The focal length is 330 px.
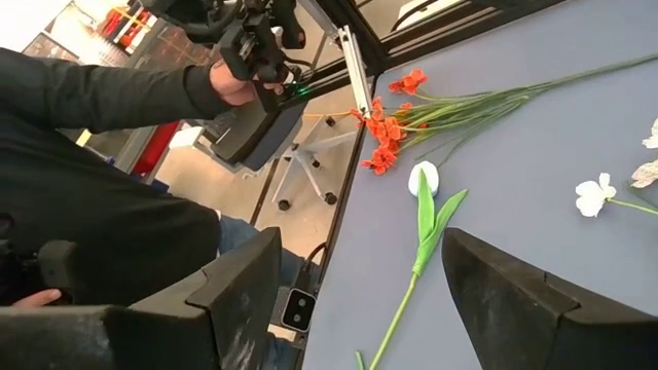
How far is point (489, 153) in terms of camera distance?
0.370 meters

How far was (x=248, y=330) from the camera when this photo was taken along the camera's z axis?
7.6 cm

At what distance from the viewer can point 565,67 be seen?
362 millimetres

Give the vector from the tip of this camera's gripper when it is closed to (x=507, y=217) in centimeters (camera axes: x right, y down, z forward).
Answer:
(15.9, 1.1, 21.3)

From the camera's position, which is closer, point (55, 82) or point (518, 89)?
point (518, 89)

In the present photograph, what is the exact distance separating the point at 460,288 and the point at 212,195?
2952 mm

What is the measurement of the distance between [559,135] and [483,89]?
0.121m

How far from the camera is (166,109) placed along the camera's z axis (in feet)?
1.608

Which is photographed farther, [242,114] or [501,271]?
[242,114]

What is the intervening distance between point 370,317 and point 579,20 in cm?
41.5

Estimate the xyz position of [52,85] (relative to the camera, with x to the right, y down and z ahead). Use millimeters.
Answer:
(-414, -150, 486)

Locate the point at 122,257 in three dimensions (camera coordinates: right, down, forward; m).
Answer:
(-0.348, 0.116, 0.547)

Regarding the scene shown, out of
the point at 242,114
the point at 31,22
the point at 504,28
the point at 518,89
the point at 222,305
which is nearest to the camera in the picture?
the point at 222,305

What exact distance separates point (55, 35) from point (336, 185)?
3455 millimetres

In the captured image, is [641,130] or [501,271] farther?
[641,130]

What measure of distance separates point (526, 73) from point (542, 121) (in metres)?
0.079

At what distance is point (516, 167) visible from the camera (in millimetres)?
342

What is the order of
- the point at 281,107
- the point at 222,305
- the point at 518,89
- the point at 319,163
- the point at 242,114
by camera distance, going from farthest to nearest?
the point at 319,163 > the point at 242,114 > the point at 281,107 > the point at 518,89 > the point at 222,305

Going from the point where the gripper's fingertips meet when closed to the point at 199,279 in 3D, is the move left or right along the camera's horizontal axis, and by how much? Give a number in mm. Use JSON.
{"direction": "left", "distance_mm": 38}

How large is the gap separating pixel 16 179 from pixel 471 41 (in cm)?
67.8

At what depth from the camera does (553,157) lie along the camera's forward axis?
0.322 meters

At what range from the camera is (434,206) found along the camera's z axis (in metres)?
0.381

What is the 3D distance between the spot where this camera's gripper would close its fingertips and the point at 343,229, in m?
0.344

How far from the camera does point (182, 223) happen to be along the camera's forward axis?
65.6cm

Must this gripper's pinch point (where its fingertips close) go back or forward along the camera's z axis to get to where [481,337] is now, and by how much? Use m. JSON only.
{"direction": "back", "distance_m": 0.026}

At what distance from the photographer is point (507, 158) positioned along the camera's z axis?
353 mm

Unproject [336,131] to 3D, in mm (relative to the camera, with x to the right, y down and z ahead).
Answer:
(24, -353, 2084)
